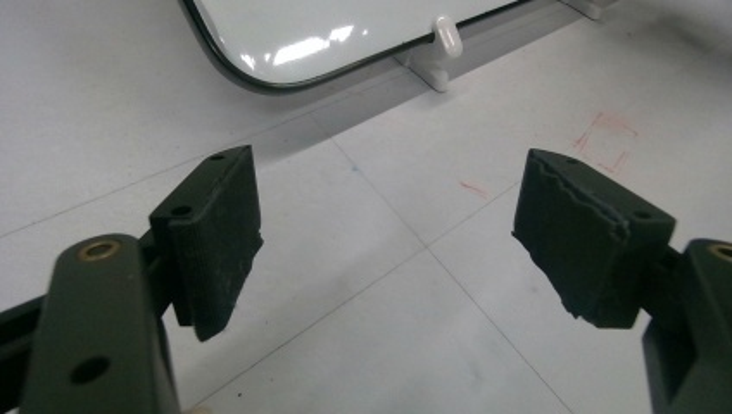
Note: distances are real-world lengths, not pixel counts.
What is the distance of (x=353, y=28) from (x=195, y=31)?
67 mm

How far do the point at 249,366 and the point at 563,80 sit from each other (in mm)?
246

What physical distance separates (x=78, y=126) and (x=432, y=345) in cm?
18.3

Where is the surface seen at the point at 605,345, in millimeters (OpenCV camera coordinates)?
(94, 55, 147)

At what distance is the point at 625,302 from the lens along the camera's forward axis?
7.7 cm

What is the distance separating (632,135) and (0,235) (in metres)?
0.312

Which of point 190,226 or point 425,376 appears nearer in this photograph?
point 190,226

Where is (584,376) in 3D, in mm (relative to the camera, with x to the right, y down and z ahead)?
(82, 63, 139)

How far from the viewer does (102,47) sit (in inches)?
7.95

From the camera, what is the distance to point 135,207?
152 mm

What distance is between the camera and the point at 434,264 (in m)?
0.156

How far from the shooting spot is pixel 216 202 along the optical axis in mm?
79

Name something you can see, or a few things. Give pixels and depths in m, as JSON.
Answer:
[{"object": "white clip", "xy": [446, 33], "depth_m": 0.191}]

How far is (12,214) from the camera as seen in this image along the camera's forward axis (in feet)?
0.470

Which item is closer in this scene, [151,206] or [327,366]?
[327,366]

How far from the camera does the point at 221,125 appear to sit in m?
0.182

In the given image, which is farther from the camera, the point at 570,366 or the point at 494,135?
the point at 494,135

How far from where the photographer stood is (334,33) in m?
0.166
